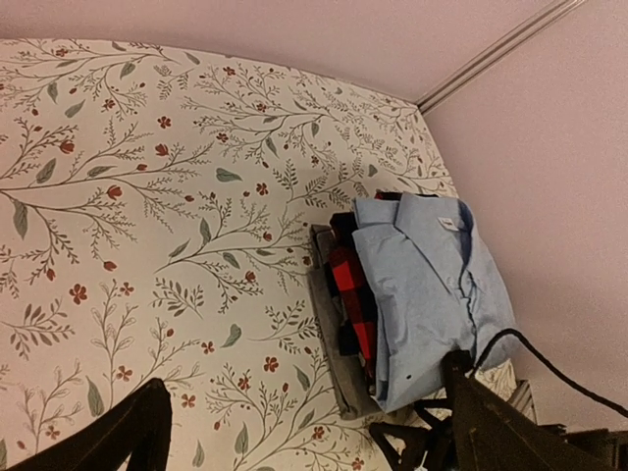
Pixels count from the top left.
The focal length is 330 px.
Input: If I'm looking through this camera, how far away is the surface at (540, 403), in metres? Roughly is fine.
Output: 0.59 metres, roughly.
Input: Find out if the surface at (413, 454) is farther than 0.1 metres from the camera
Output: Yes.
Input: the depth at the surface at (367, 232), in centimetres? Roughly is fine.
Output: The surface at (367, 232) sits about 33 centimetres away.
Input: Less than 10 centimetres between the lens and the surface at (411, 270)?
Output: No.
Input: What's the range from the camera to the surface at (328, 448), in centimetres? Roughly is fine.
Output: I'd estimate 32 centimetres.
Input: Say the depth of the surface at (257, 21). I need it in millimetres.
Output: Close to 422 millimetres.
